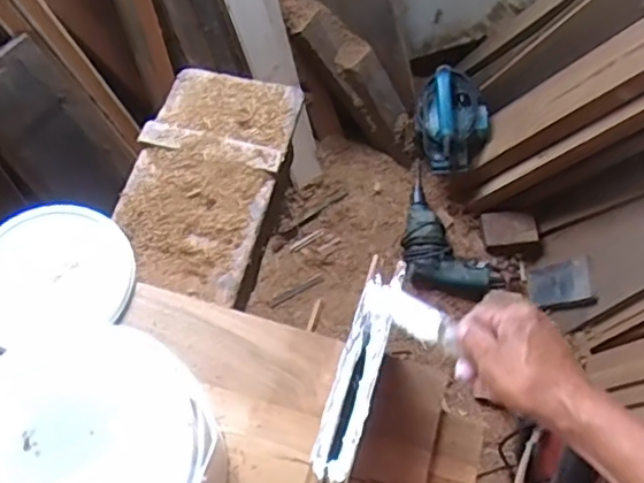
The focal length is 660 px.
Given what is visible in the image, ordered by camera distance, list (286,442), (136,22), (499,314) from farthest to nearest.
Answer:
(136,22) > (286,442) > (499,314)

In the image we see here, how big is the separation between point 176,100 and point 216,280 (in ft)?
0.901

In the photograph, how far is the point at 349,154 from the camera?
4.810 ft

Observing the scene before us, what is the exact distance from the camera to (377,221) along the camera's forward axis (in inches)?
55.81

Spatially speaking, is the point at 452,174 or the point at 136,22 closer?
the point at 136,22

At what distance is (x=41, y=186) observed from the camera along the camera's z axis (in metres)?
1.086

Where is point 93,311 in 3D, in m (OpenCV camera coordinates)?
(-0.242, 0.074, 0.698)

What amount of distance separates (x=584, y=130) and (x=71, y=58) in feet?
3.011

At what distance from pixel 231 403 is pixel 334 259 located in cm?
74.1

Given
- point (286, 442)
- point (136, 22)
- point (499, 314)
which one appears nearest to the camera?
point (499, 314)

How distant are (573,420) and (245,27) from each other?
3.155ft

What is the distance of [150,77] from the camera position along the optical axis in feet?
3.889

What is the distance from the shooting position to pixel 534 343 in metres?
0.507

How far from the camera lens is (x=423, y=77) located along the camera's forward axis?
1571 millimetres

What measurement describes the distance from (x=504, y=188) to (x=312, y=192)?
0.408 m

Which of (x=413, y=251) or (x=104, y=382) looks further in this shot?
(x=413, y=251)

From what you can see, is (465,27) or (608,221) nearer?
(608,221)

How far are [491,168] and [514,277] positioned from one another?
0.235 meters

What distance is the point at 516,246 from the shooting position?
1402mm

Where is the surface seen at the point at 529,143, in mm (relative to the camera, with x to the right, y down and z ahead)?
(414, -196, 1314)

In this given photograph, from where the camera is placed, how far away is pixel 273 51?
1257 mm

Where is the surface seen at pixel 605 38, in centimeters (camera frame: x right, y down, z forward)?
(50.5, -36.2, 117.3)

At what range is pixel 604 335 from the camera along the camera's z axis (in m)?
1.310
